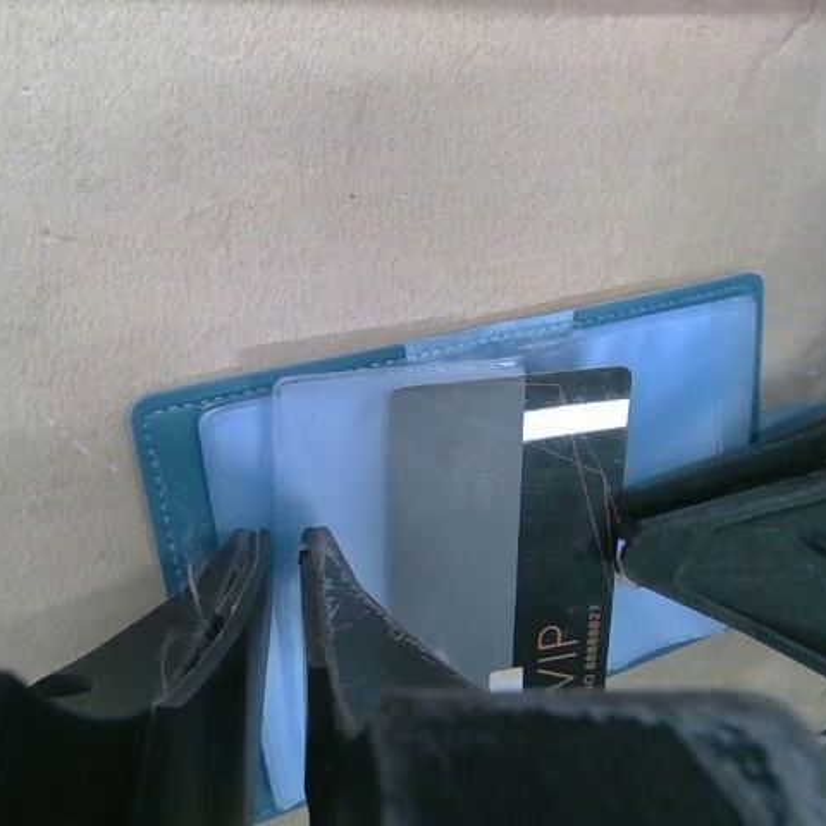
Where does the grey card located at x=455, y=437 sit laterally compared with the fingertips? 3.6 cm right
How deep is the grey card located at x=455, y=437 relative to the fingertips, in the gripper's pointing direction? Approx. 2.3 cm
